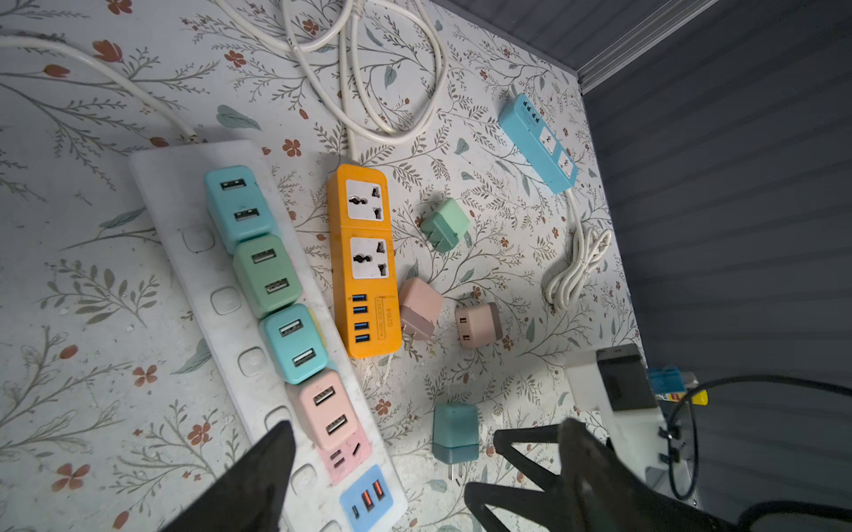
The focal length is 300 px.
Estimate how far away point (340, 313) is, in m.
0.253
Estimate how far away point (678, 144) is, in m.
0.581
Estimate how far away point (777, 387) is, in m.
0.496
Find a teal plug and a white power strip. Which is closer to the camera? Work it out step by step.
Teal plug: at (447, 222), depth: about 32.5 cm
White power strip: at (170, 170), depth: about 19.3 cm
Depths: 19.3 < 32.5
Answer: white power strip
